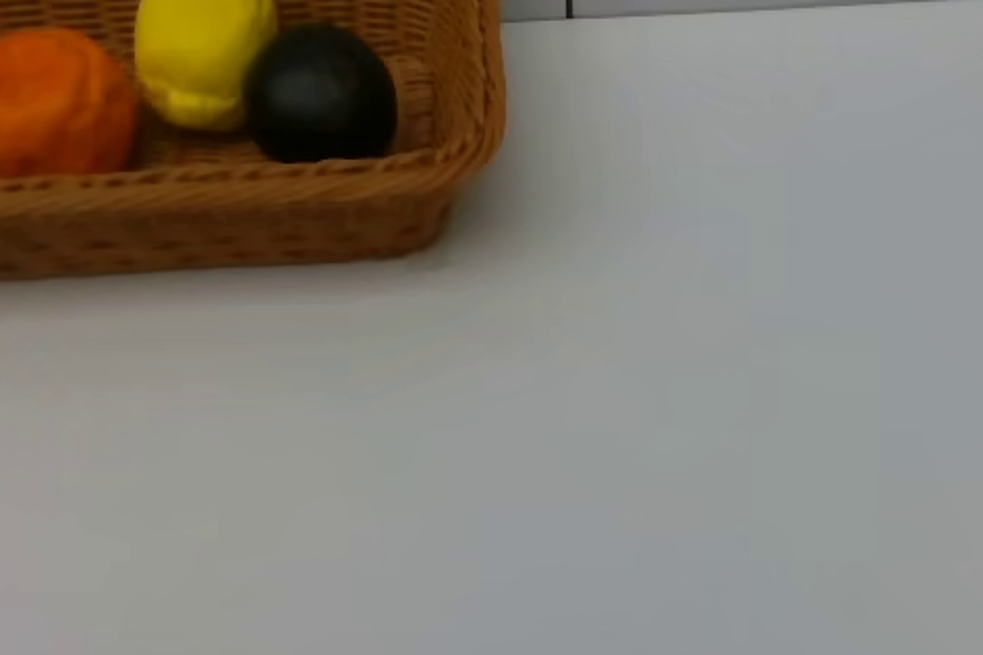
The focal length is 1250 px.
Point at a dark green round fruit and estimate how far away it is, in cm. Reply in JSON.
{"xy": [320, 92], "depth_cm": 51.2}
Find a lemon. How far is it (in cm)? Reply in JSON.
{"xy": [208, 38], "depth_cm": 52.9}
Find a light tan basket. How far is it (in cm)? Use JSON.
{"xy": [204, 208], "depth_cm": 46.9}
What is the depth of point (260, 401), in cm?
48.1
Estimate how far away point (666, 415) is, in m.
0.475
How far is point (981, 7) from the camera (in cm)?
66.1
